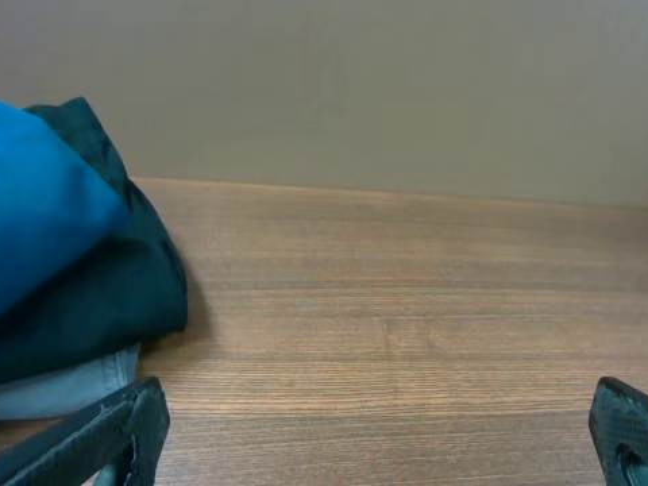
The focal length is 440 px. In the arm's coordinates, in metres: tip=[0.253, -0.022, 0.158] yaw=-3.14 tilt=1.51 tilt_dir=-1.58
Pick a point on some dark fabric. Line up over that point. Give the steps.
Dark fabric: at (110, 304)
Going straight down, the gripper lands: below the picture
Offset right in the picture ≈ -0.159 m
Offset up in the picture ≈ 0.153 m
Picture right, in the arm's axes = (cos(yaw), sin(yaw)) = (cos(-3.14), sin(-3.14)) = (-1.000, -0.002)
Picture up, in the arm's axes = (-sin(yaw), cos(yaw)) = (0.002, -1.000)
Move = offset right × picture right + offset up × picture up = -0.159 × (-1.000, -0.002) + 0.153 × (0.002, -1.000) = (0.159, -0.153) m
Target = tip + move = (0.253, -0.022) + (0.159, -0.153) = (0.412, -0.175) m
Distance to move = √(0.159² + (-0.153)²) = 0.221 m
Lined up already (within 0.02 m)? 0.221 ≥ 0.02, so no
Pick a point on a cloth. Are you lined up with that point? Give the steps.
Cloth: at (35, 208)
Going straight down, the gripper lands: below the picture
Offset right in the picture ≈ -0.182 m
Offset up in the picture ≈ 0.145 m
Picture right, in the arm's axes = (cos(yaw), sin(yaw)) = (cos(-3.14), sin(-3.14)) = (-1.000, -0.002)
Picture up, in the arm's axes = (-sin(yaw), cos(yaw)) = (0.002, -1.000)
Move = offset right × picture right + offset up × picture up = -0.182 × (-1.000, -0.002) + 0.145 × (0.002, -1.000) = (0.182, -0.145) m
Target = tip + move = (0.253, -0.022) + (0.182, -0.145) = (0.435, -0.167) m
Distance to move = √(0.182² + (-0.145)²) = 0.233 m
Lined up (within 0.02 m)? 0.233 ≥ 0.02, so no
